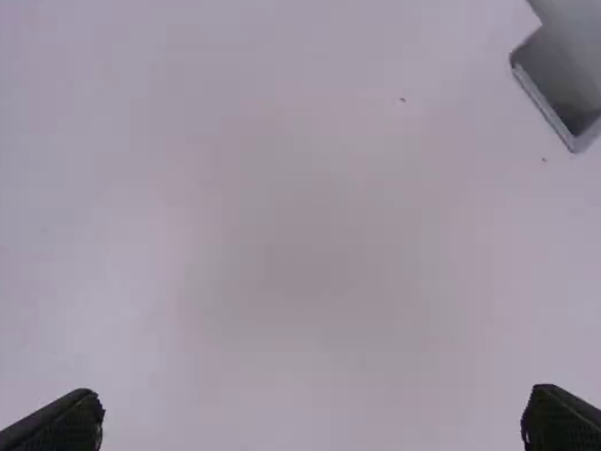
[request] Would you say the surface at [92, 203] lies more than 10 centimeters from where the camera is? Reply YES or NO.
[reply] YES
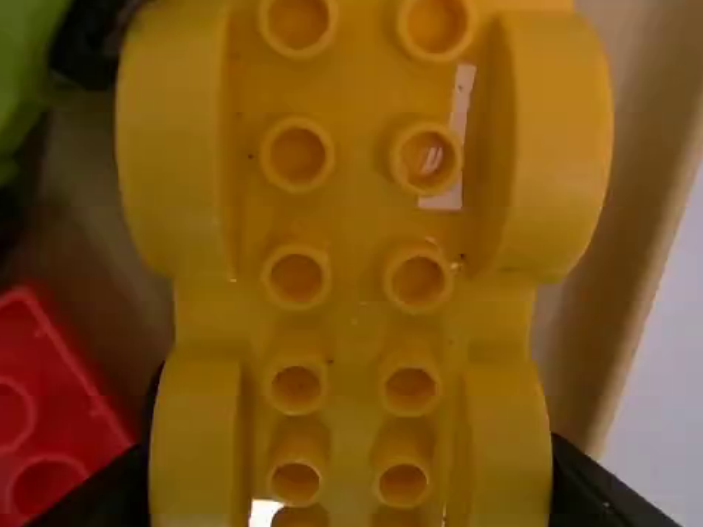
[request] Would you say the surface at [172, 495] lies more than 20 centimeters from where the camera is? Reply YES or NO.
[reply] NO
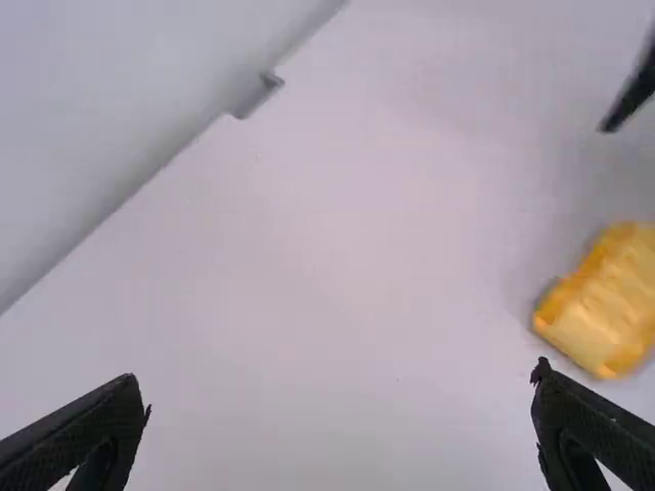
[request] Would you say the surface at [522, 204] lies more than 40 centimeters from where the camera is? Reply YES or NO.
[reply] NO
